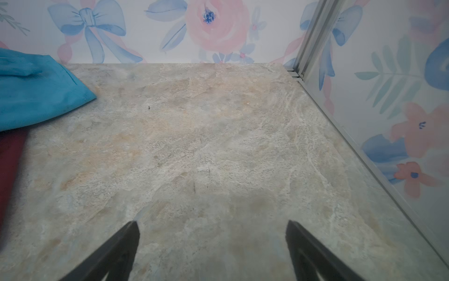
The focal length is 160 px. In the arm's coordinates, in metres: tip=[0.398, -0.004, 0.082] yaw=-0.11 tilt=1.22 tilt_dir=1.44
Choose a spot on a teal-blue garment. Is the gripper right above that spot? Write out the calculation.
Teal-blue garment: at (41, 90)
Going straight down, the gripper lands at: (207, 254)
Offset right in the picture ≈ -0.286 m
Offset up in the picture ≈ 0.217 m
Picture right, in the arm's axes = (cos(yaw), sin(yaw)) = (cos(-0.11), sin(-0.11)) = (0.994, -0.110)
Picture up, in the arm's axes = (-sin(yaw), cos(yaw)) = (0.110, 0.994)
Move = offset right × picture right + offset up × picture up = -0.286 × (0.994, -0.110) + 0.217 × (0.110, 0.994) = (-0.260, 0.247) m
Goal = tip + move = (0.398, -0.004) + (-0.260, 0.247) = (0.138, 0.243) m
Distance to move = √((-0.260)² + 0.247²) = 0.359 m
Lined up (within 0.02 m)? 0.359 ≥ 0.02, so no
